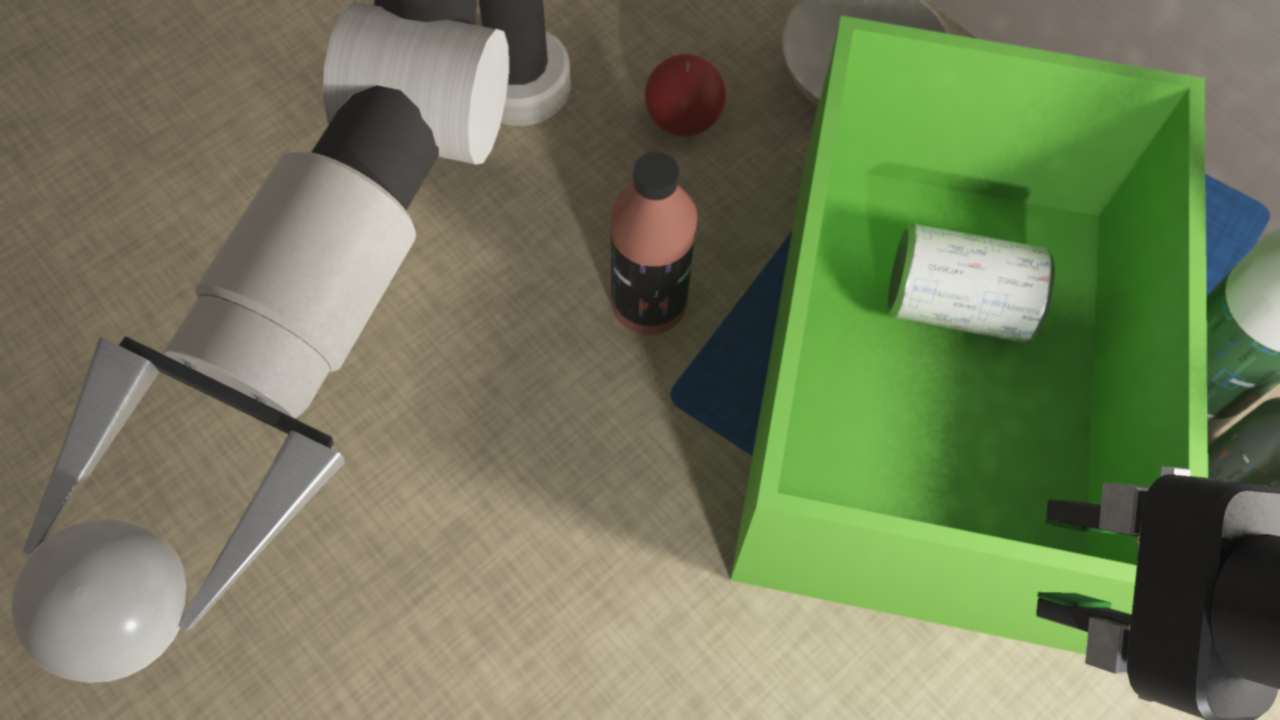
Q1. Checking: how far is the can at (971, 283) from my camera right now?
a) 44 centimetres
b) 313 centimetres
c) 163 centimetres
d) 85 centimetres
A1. d

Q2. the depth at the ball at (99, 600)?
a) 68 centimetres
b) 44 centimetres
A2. b

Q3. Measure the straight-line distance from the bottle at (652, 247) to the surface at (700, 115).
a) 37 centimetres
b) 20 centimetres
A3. b

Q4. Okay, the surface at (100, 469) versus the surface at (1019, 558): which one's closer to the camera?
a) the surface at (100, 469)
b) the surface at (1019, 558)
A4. b

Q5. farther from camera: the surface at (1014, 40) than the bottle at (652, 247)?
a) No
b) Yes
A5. b

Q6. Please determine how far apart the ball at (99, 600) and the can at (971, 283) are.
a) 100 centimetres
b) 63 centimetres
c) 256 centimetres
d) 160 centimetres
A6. b

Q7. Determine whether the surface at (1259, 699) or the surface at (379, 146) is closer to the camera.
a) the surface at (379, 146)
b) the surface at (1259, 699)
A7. b

